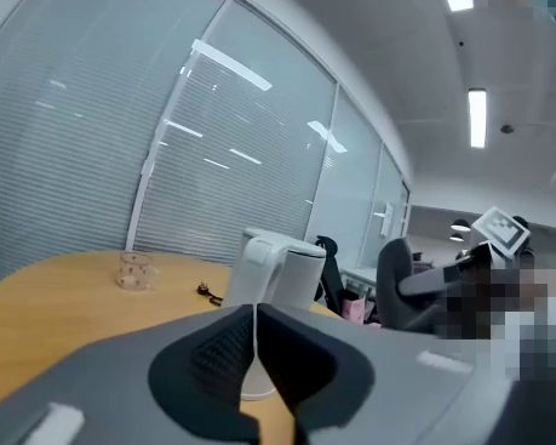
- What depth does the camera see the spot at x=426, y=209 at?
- 3.299 m
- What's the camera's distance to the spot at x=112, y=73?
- 0.457 m
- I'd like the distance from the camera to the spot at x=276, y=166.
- 1.117 m
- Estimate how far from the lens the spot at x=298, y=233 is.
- 1.348 m
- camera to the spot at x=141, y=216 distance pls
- 0.687 m
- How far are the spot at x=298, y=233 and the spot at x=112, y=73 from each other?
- 1.431 m
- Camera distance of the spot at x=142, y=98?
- 0.577 m
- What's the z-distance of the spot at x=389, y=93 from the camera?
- 2.093 m
